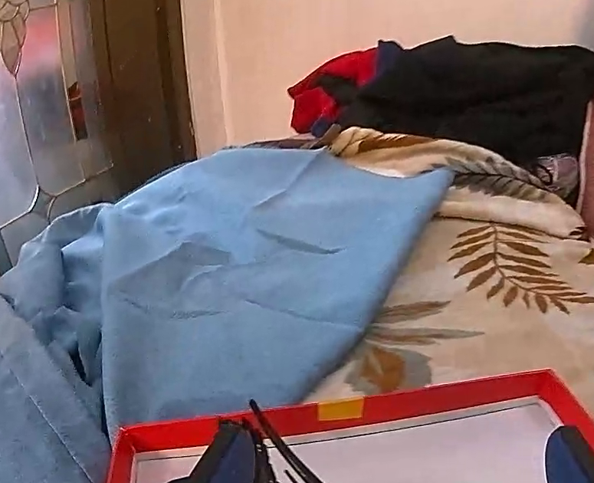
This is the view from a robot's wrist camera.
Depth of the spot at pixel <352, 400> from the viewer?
Approx. 24.7 cm.
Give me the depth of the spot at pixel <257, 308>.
Approx. 37.4 cm.
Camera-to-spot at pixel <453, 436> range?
Approx. 24.3 cm.
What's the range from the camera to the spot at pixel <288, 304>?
Approx. 38.0 cm.
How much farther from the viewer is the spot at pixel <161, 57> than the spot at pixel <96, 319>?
Approx. 64.9 cm.
